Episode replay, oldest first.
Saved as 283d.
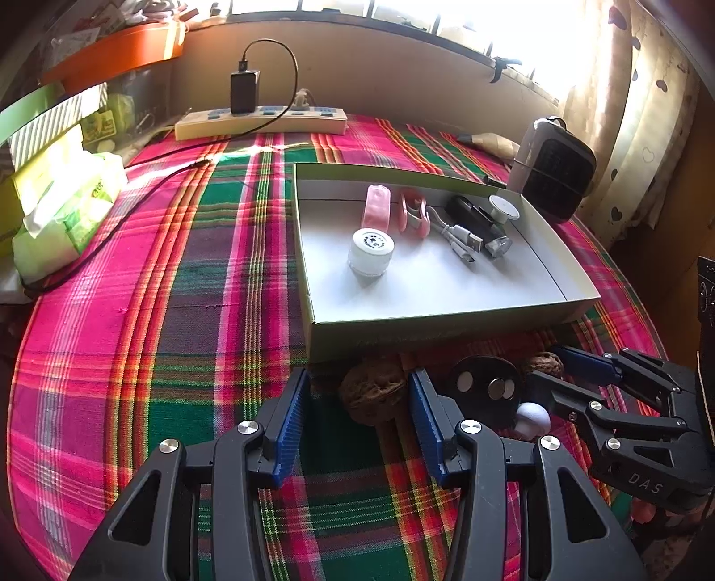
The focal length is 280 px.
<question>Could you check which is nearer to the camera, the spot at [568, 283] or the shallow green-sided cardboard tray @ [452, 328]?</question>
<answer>the shallow green-sided cardboard tray @ [452, 328]</answer>
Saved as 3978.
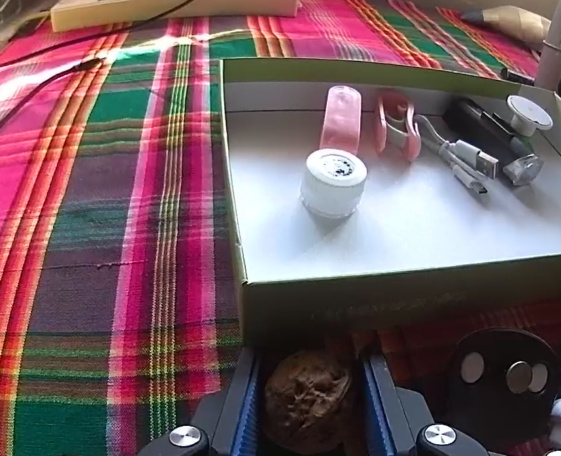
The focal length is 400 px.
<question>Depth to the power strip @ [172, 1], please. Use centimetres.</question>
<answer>about 33.6 centimetres</answer>
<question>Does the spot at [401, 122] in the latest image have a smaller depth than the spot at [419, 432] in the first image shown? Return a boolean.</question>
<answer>false</answer>
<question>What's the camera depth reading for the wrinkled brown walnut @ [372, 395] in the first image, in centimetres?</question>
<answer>about 10.7 centimetres</answer>
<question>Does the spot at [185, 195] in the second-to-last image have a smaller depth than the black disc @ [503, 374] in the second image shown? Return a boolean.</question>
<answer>false</answer>
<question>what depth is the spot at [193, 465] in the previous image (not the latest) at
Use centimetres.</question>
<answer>about 6.0 centimetres</answer>
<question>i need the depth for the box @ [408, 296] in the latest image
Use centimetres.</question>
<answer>about 12.3 centimetres</answer>
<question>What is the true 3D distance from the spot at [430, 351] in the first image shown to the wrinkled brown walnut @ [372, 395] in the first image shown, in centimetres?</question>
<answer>about 5.5 centimetres</answer>
